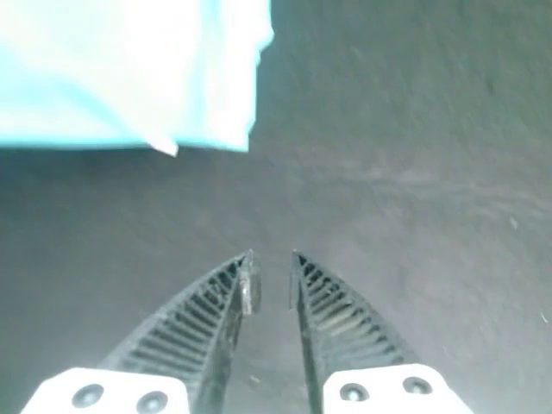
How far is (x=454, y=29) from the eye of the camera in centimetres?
23.1

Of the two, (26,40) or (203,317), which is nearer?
(203,317)

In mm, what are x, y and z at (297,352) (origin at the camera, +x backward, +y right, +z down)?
(-229, 16, 88)

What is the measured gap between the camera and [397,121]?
0.23m

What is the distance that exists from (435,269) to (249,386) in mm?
129

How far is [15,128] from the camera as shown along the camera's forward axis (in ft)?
0.69

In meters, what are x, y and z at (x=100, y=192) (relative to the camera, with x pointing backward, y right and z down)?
(-0.216, -0.094, -0.004)

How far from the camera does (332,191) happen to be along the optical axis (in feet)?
0.75

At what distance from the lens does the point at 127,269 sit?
0.719ft

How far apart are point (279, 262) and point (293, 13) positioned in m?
0.14

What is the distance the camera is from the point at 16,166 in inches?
8.34

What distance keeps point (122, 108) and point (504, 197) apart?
227mm

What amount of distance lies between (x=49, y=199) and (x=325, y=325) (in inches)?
7.19

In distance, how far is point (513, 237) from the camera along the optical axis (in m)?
0.24

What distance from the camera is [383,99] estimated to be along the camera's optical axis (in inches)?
8.99

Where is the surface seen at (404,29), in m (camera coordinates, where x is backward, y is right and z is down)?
(-0.228, 0.078, -0.099)

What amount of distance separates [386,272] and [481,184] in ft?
0.25

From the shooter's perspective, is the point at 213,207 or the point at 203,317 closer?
the point at 203,317

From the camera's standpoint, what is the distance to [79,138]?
21.4cm

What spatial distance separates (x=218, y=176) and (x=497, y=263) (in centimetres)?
17.4

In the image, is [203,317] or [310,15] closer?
[203,317]
